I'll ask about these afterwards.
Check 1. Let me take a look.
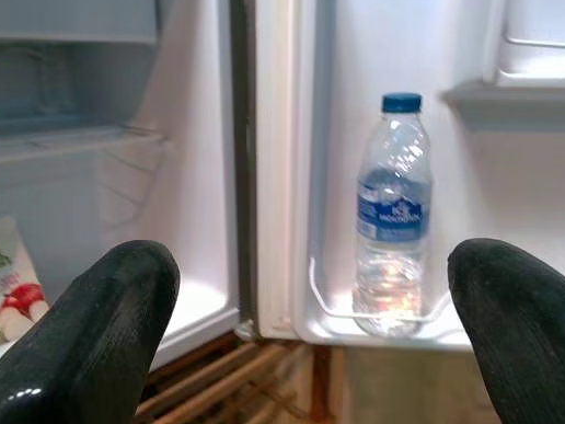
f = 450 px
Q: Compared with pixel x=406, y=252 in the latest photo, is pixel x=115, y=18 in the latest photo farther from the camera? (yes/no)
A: yes
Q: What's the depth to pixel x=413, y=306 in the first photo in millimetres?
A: 401 millimeters
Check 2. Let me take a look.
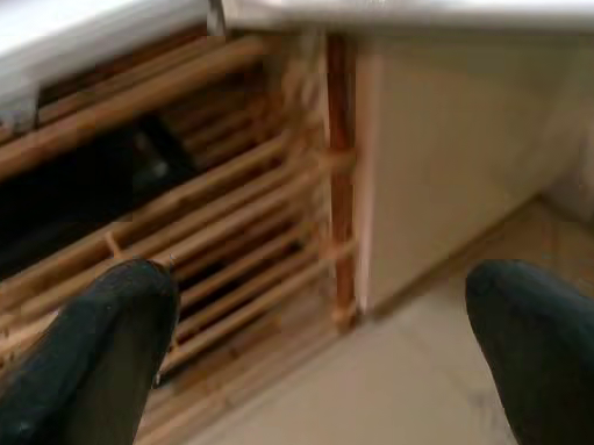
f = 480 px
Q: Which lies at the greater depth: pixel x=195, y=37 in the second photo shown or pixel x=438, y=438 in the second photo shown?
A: pixel x=438, y=438 in the second photo shown
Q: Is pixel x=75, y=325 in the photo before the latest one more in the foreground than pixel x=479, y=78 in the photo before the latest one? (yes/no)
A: yes
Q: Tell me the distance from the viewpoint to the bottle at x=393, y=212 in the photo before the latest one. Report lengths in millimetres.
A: 358 millimeters
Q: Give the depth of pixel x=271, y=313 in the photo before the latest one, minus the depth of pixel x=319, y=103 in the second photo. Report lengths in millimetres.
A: -74 millimeters
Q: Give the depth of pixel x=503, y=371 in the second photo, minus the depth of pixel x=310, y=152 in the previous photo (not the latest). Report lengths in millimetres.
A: -295 millimeters
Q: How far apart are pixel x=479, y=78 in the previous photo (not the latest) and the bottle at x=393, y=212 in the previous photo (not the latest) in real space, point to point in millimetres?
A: 119 millimeters
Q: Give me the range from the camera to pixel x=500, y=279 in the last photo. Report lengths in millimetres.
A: 89 millimeters
